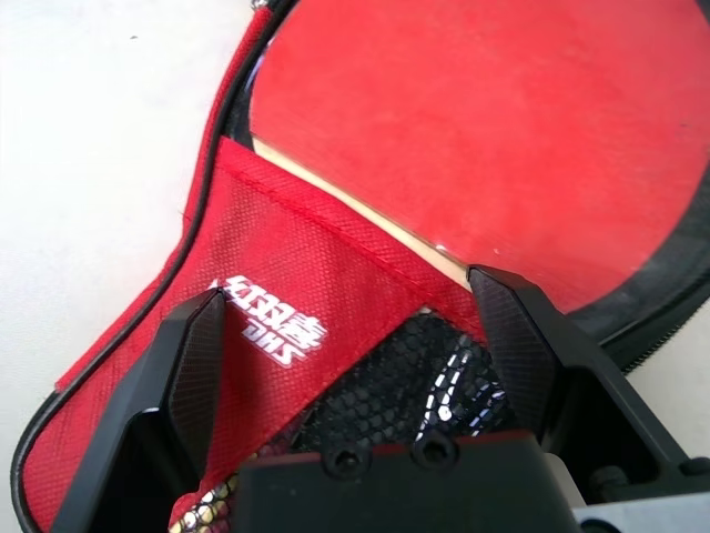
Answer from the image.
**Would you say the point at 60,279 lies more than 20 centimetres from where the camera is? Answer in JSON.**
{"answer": false}

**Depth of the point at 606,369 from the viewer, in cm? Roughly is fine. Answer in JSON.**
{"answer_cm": 8}

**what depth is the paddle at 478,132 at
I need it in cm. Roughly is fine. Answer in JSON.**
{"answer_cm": 15}

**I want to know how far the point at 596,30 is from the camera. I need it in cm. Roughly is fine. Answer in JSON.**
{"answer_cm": 16}

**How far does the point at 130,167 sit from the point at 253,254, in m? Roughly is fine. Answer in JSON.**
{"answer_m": 0.07}

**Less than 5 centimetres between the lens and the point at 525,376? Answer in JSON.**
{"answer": false}

